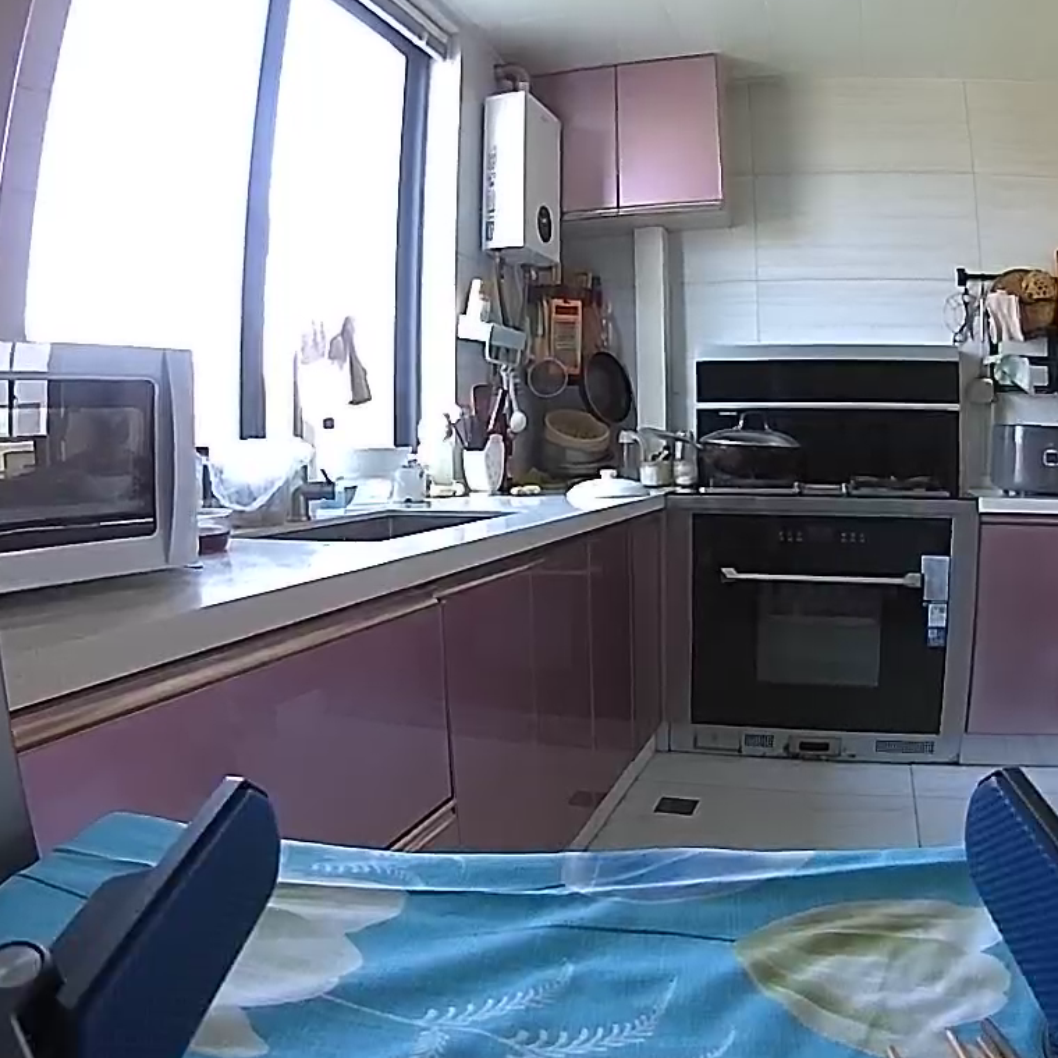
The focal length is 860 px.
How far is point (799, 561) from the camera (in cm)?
243.8
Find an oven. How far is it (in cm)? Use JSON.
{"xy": [833, 610], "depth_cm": 242.8}
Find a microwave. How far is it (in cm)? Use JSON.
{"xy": [91, 428], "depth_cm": 76.0}
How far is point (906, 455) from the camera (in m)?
2.685
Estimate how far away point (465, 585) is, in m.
1.290
